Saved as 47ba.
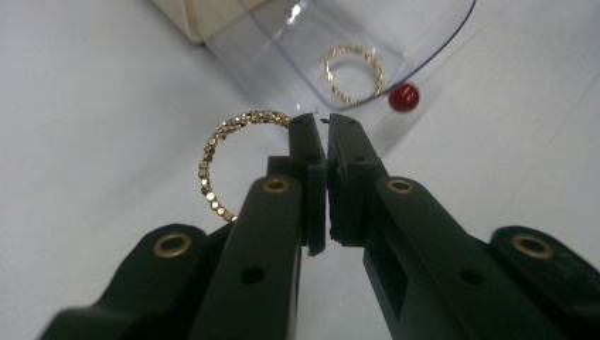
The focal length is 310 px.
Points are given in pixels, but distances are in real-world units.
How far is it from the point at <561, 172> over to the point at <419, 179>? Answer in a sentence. A string stretched from the point at <561, 172> to the point at <419, 179> would measure 104 mm.
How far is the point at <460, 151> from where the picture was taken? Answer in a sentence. The point at <460, 151> appears at a camera distance of 201 mm.
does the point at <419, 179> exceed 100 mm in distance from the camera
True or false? True
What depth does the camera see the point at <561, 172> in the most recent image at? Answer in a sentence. The depth of the point at <561, 172> in the most recent image is 205 mm.
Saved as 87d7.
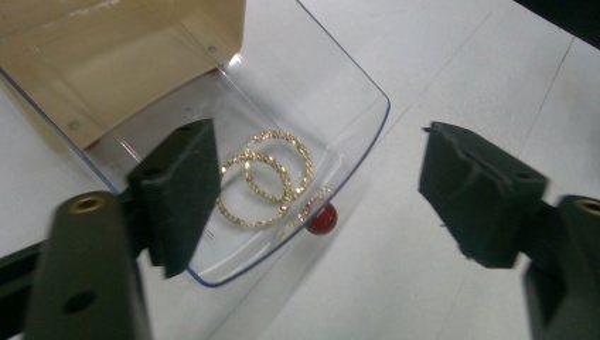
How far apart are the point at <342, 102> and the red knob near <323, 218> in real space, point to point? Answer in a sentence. The 3D distance between the point at <342, 102> and the red knob near <323, 218> comes to 116 mm.
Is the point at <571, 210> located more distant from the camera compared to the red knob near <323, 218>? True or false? False
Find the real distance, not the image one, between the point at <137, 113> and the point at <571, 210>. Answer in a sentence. The point at <137, 113> and the point at <571, 210> sit about 206 mm from each other.
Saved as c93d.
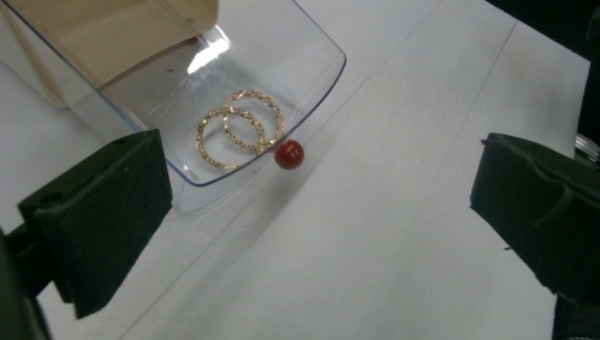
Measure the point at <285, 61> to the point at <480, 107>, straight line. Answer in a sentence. Taking depth into account, the point at <285, 61> and the point at <480, 107> are 195 mm apart.
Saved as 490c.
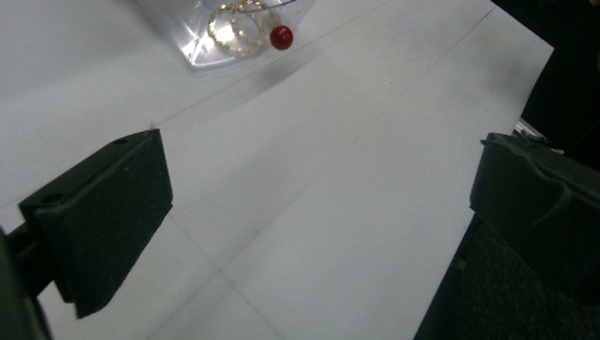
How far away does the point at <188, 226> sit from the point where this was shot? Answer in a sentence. From the lens, the point at <188, 226> is about 168 mm away.
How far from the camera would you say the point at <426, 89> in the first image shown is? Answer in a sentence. Measured from the camera, the point at <426, 89> in the first image shown is 217 mm away.
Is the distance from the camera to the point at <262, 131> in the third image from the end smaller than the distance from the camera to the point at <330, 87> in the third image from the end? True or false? True
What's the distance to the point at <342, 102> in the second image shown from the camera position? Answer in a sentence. The distance between the camera and the point at <342, 102> in the second image shown comes out to 233 mm.
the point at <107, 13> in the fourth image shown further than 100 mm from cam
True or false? True
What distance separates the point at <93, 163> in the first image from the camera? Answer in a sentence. The camera is separated from the point at <93, 163> in the first image by 165 mm.
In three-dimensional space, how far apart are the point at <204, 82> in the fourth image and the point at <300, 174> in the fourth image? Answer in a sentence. From the point at <204, 82> in the fourth image to the point at <300, 174> in the fourth image it is 95 mm.
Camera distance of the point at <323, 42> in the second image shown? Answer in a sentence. From the look of it, the point at <323, 42> in the second image shown is 263 mm from the camera.
